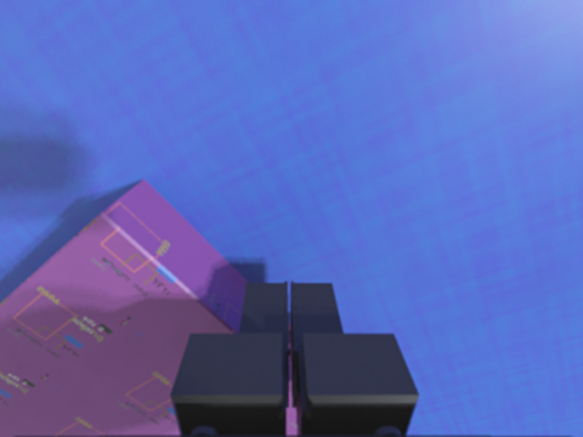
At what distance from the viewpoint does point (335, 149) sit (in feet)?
0.359

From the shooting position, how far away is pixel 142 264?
0.314ft

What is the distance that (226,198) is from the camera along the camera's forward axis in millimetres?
118

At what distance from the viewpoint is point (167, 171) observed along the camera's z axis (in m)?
0.114

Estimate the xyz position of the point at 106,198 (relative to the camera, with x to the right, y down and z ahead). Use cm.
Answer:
(-7.1, -0.8, 11.9)

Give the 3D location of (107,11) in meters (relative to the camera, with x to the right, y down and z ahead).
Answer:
(-0.055, -0.061, 0.092)

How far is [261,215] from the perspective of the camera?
12.1 centimetres

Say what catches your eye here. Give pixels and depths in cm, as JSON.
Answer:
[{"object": "box", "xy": [90, 333], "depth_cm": 10.9}]

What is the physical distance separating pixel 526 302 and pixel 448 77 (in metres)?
0.102

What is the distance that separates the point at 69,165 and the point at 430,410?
207 millimetres

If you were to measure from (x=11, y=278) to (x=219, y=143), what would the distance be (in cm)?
11.6

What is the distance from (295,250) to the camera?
0.128 m

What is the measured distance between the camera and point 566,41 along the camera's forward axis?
0.095 meters

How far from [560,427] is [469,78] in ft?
0.645

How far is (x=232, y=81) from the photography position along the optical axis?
0.328ft
